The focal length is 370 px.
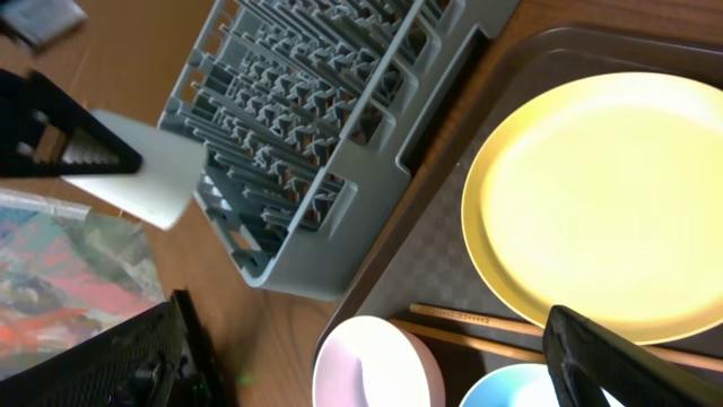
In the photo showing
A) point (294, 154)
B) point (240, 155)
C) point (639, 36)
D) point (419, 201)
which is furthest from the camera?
point (240, 155)

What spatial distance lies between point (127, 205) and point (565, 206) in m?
0.33

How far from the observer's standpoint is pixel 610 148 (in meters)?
0.26

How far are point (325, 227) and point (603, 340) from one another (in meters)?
0.29

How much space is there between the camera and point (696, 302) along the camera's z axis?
21.0 cm

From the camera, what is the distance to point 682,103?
0.23 metres

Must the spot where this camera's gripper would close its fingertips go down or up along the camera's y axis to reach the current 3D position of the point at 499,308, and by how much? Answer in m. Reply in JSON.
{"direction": "down", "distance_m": 0.048}

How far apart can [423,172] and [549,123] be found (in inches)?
4.81

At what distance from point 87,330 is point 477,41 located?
45.07 inches

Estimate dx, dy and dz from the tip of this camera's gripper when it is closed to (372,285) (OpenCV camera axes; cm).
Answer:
(1.5, 5.1, 28.1)

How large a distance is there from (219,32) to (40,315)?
811 mm

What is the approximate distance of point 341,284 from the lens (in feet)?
1.28

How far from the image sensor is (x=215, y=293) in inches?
22.50

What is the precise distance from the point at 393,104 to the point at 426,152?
0.07 m

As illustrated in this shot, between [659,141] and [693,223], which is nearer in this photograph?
[693,223]

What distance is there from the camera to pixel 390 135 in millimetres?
337

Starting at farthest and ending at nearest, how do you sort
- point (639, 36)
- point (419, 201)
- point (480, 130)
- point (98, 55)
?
point (98, 55), point (419, 201), point (480, 130), point (639, 36)

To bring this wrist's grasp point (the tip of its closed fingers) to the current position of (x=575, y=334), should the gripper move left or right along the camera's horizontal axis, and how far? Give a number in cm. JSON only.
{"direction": "right", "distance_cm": 4.9}

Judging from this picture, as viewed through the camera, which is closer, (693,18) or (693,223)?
(693,223)

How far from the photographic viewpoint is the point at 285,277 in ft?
1.13

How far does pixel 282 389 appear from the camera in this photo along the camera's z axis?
1.378 ft

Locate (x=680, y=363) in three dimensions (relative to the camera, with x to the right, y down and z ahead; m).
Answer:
(0.186, 0.093, 0.210)

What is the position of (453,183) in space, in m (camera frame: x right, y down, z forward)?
(0.089, -0.017, 0.343)

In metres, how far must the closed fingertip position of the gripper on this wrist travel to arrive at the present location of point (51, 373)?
0.06

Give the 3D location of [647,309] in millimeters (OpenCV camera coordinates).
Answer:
(179, 66, 224)

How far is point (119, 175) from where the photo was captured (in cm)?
25.4

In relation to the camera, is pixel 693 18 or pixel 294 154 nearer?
pixel 693 18
